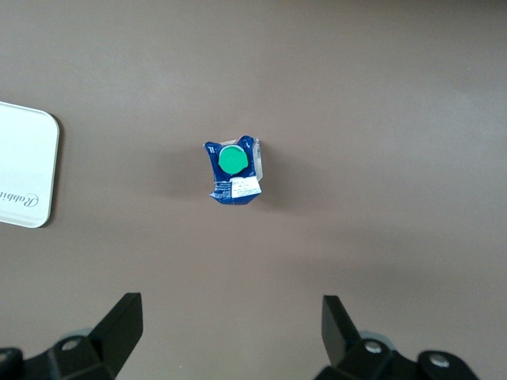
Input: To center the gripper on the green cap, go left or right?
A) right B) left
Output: B)
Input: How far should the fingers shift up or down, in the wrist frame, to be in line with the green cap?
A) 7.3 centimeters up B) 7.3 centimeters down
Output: A)
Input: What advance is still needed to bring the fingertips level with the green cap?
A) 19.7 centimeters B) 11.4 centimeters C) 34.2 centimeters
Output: A)
